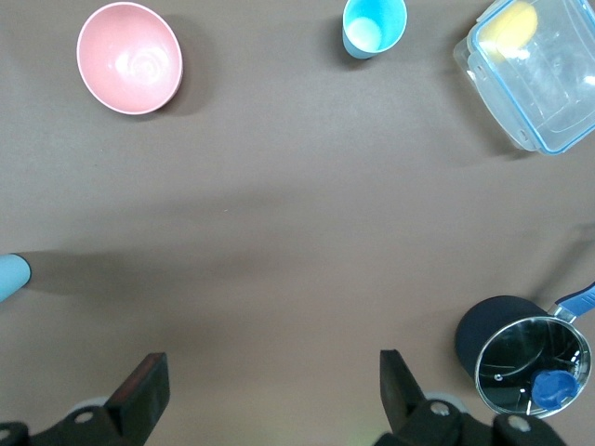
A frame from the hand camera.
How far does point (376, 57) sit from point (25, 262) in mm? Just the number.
628
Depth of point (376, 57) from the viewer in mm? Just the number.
509
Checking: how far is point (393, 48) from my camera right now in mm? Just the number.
507
